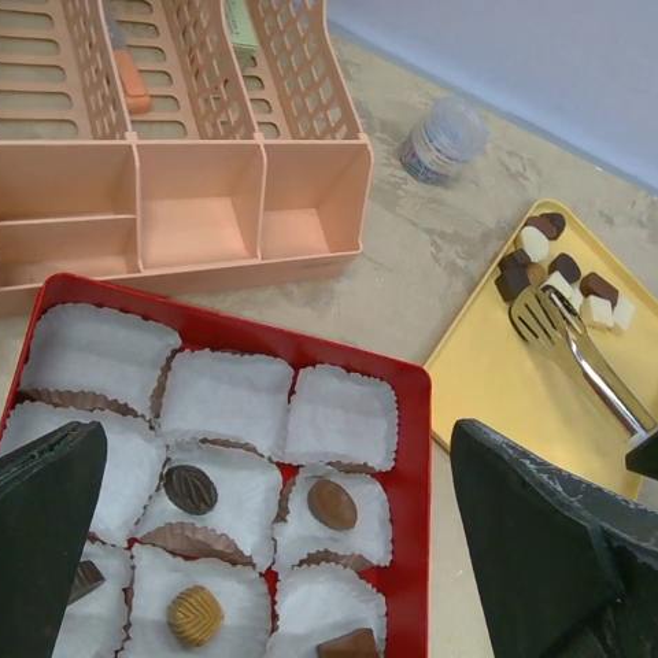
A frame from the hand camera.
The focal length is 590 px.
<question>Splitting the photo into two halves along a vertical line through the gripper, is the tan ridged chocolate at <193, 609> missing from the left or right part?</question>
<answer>right</answer>
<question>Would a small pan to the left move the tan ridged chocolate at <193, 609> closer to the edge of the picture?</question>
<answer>no</answer>
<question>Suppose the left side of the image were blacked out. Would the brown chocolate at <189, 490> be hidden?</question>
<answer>yes</answer>
